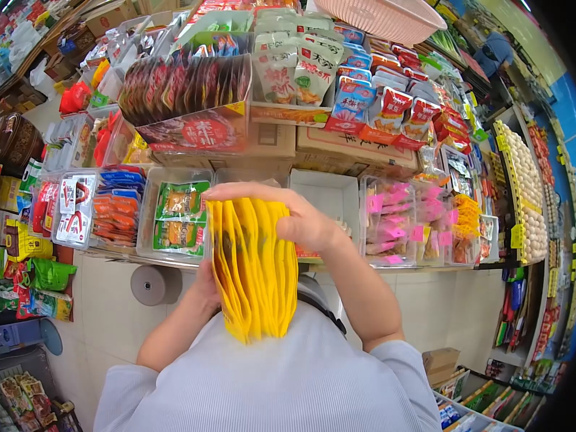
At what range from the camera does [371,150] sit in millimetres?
413

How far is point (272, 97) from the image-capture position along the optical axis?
343 millimetres

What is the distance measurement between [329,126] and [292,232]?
29.2cm

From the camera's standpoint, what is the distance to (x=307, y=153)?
41.5 centimetres

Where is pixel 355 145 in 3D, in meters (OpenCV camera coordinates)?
(0.137, -0.138, 0.412)

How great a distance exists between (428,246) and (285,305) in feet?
1.66

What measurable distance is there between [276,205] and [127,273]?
3.997 feet

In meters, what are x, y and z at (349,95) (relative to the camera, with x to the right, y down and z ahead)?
(0.112, -0.208, 0.334)

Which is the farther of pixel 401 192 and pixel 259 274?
pixel 401 192

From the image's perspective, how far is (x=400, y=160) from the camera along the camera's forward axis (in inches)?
16.42

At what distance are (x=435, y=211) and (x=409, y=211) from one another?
10.4cm

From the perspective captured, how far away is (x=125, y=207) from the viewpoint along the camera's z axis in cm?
36.8

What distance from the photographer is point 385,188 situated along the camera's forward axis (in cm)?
48.2

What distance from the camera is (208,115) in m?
0.26

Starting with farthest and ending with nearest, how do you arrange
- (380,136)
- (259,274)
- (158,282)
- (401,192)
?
(158,282) → (401,192) → (380,136) → (259,274)

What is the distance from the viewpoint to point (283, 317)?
0.25 m

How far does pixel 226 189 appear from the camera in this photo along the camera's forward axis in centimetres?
21.6

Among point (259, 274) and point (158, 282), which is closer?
point (259, 274)

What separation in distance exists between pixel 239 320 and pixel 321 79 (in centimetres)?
34.5

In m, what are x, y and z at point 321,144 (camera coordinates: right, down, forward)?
(0.065, -0.133, 0.400)

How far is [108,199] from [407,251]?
2.333ft

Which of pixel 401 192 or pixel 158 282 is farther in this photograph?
pixel 158 282

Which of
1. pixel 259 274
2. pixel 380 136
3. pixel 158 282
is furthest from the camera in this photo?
pixel 158 282
